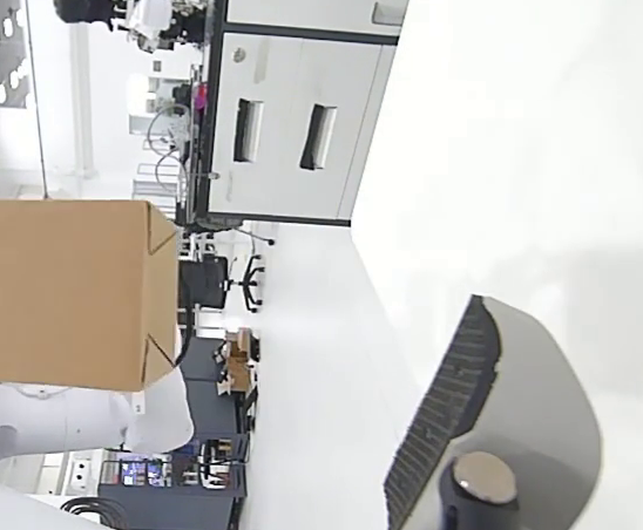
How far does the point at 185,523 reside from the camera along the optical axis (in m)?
4.59

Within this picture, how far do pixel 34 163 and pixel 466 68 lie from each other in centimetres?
672.6

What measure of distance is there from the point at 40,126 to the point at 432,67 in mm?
6573

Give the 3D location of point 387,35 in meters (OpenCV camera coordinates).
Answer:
(0.096, -0.377, 1.019)

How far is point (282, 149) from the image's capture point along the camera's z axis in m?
1.09

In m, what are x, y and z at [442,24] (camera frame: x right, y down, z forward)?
(0.116, -0.246, 0.643)

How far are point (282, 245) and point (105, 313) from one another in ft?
13.10

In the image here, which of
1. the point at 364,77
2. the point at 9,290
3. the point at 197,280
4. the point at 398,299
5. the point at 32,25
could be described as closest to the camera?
the point at 9,290

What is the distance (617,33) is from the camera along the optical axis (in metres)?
0.40

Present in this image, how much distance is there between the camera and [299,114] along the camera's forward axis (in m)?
1.05

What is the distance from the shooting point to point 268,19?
0.95m

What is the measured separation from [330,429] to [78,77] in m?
5.09

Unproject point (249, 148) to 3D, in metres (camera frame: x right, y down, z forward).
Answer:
(-0.148, -0.212, 1.071)

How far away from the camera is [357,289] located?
107.27 inches

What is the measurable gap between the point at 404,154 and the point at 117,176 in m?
6.26

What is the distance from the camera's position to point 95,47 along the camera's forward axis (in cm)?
597.0

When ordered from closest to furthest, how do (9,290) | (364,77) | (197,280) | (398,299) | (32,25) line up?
1. (9,290)
2. (398,299)
3. (364,77)
4. (197,280)
5. (32,25)

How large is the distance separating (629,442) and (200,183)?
0.89 m

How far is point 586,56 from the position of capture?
430mm

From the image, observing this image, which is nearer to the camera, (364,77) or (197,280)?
(364,77)

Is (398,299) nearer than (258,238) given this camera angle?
Yes

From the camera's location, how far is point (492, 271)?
1.680 ft

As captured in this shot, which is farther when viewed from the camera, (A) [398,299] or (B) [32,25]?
(B) [32,25]
